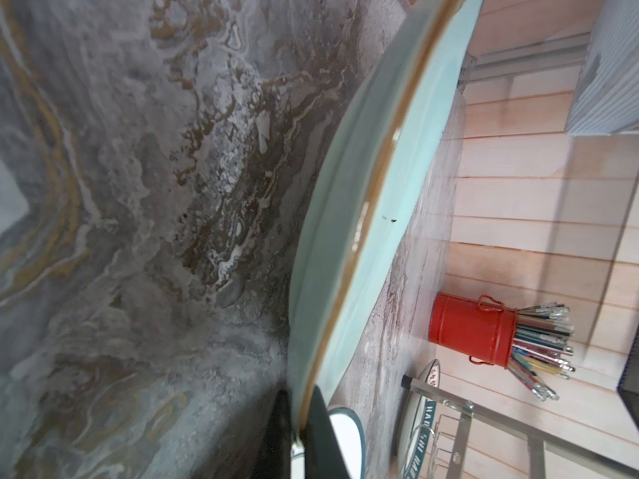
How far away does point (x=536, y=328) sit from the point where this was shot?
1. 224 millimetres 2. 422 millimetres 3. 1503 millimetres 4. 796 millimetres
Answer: 2
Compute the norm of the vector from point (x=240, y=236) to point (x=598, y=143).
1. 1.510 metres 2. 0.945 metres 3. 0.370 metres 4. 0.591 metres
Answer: 4
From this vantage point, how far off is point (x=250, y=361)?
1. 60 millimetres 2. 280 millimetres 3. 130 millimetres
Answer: 3
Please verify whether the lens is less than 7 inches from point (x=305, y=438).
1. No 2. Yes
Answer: 2
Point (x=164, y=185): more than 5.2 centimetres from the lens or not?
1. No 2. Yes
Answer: 2
